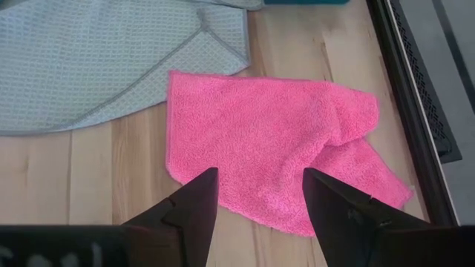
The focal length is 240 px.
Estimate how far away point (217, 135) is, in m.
0.30
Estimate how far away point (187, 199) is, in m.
0.07
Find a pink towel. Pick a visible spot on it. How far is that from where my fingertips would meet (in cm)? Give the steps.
Where the fingertips would meet: at (262, 176), depth ≈ 10.9 cm
Pink towel: at (274, 148), depth ≈ 30.9 cm
Forward = object depth − fingertip depth = 30.9 − 10.9 = 20.0 cm
Right of the fingertips ≈ 3.6 cm
Down from the fingertips ≈ -0.1 cm
Straight-line distance = √(forward² + right² + down²) = √(20.0² + 3.6² + (-0.1)²) = 20.3 cm
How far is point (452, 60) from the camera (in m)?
1.54
